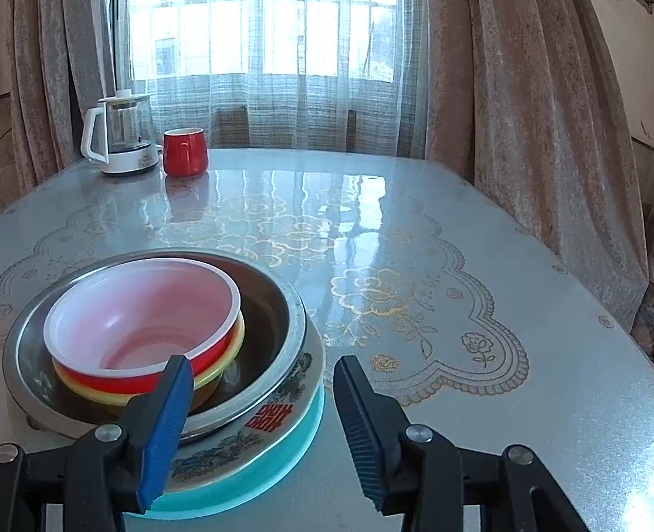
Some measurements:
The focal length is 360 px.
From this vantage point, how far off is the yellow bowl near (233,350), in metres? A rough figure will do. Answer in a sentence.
The estimated depth of the yellow bowl near (233,350) from the camera is 0.18 m.
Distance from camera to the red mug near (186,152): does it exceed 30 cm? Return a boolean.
True
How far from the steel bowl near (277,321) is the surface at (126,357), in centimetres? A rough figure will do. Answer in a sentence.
In the real scene, the surface at (126,357) and the steel bowl near (277,321) are separated by 11 cm, point to point.
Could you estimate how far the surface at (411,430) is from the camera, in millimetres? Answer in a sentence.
From where the picture was taken, the surface at (411,430) is about 80 mm away.
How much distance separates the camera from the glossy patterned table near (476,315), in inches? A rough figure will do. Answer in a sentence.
The range from the camera to the glossy patterned table near (476,315) is 14 in.
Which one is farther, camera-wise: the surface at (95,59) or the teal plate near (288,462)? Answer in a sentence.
Between the surface at (95,59) and the teal plate near (288,462), the object deeper in the scene is the surface at (95,59).
